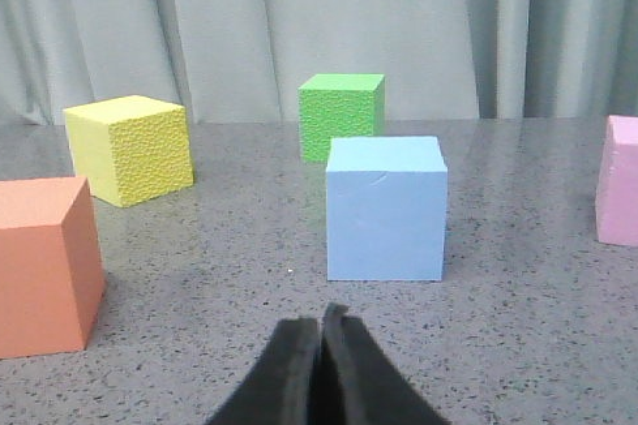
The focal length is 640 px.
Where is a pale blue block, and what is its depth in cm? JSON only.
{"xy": [385, 181], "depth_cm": 31.2}
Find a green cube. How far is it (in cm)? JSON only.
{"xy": [338, 103], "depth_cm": 49.5}
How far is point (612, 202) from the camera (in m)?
0.356
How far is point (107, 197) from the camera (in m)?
0.447
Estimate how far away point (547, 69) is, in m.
0.639
